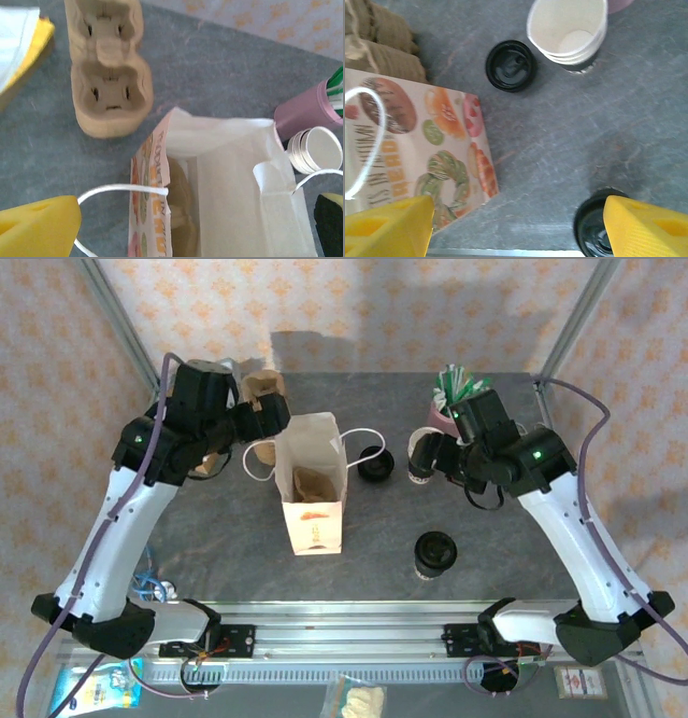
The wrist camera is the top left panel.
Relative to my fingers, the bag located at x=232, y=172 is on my right.
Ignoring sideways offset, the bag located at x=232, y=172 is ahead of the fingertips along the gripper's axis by 194 mm.
